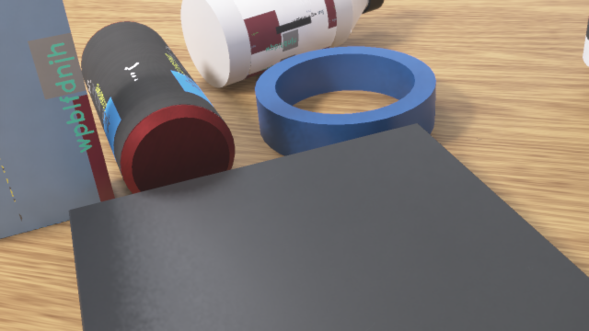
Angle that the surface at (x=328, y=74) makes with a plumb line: 0 degrees
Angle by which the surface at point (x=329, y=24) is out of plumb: 4 degrees
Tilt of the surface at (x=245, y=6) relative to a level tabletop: 44 degrees
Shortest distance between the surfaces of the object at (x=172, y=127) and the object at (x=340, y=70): 27 millimeters
